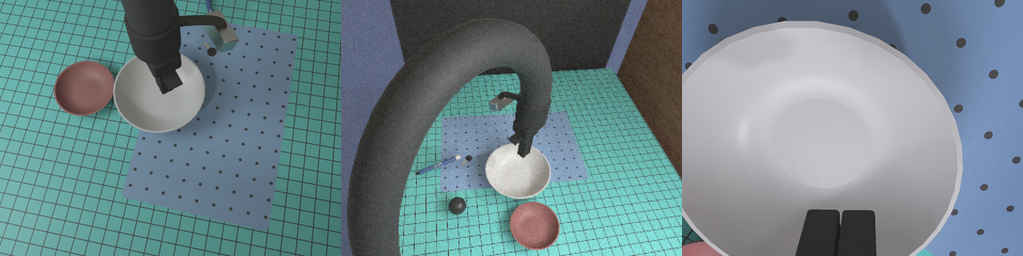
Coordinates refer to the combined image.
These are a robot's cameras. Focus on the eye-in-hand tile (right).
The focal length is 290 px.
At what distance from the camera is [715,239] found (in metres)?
0.195

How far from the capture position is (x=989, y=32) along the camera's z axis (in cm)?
18.0

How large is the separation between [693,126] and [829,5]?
109 mm

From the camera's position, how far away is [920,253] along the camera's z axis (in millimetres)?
252

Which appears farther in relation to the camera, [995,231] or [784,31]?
[995,231]

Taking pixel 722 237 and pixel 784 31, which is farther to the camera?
pixel 722 237

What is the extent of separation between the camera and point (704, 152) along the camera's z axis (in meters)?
0.191

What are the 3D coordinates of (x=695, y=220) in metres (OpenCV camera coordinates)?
(-0.099, 0.058, 0.188)

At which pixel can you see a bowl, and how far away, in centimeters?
[808,143], 20.9 centimeters

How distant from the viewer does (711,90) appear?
0.171 meters

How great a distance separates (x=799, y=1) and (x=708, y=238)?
15.9 cm

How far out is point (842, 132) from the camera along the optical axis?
0.672 feet

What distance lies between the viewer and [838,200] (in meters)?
0.226

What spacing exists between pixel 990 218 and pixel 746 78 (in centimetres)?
21.0

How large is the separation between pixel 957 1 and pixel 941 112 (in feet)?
0.233

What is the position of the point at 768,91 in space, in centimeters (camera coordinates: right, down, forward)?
(-5.4, -2.3, 19.1)

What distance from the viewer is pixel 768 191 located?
0.220 m
